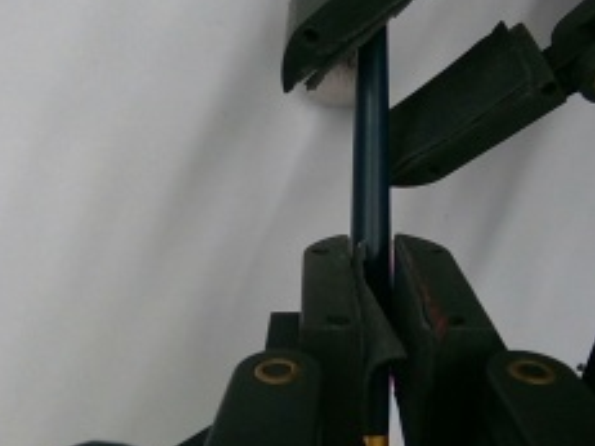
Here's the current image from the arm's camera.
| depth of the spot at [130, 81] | 196 mm. |
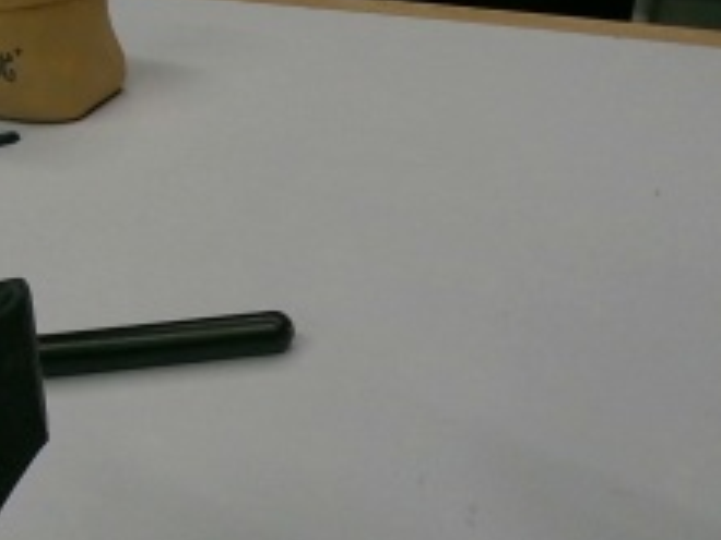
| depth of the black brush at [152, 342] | 198 mm. |
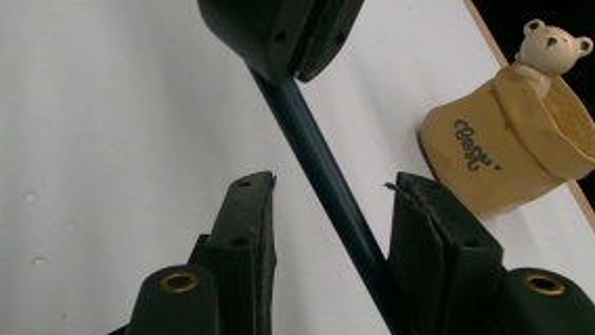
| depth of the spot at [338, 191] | 96 mm. |
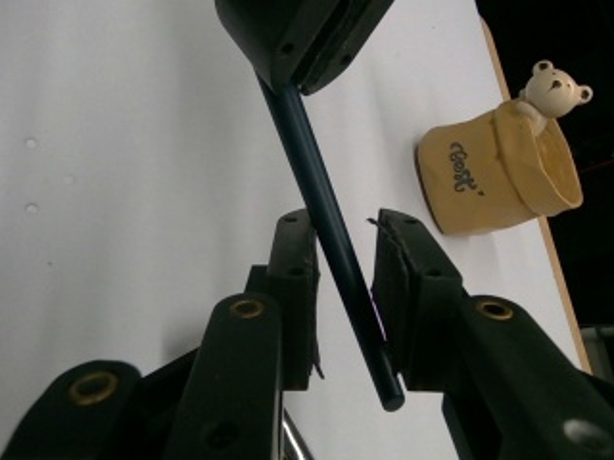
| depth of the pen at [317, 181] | 85 mm. |
